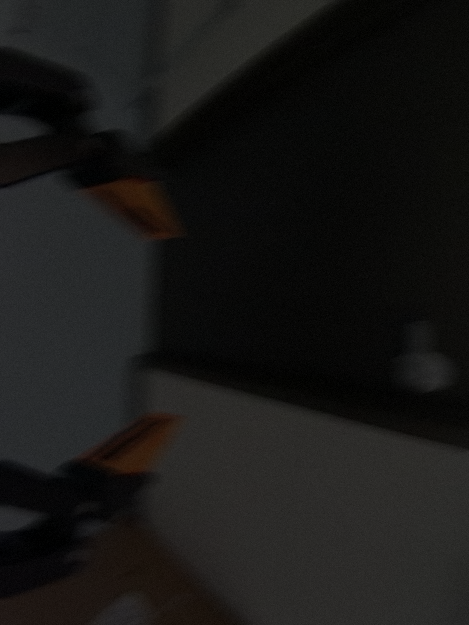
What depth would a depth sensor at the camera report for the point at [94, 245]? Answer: 35.1 inches.
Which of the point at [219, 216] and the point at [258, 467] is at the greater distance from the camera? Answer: The point at [219, 216].
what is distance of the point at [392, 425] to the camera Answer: 17.0 inches.
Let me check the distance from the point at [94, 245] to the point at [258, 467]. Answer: 37.1 inches.
